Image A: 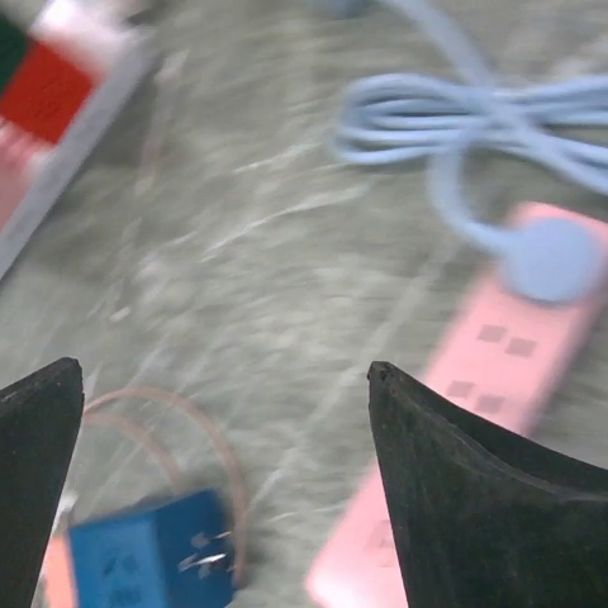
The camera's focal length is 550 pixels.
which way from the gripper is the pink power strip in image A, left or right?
right
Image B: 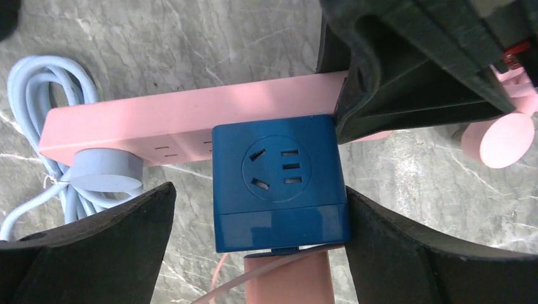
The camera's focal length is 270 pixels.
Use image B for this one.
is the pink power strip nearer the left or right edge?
left
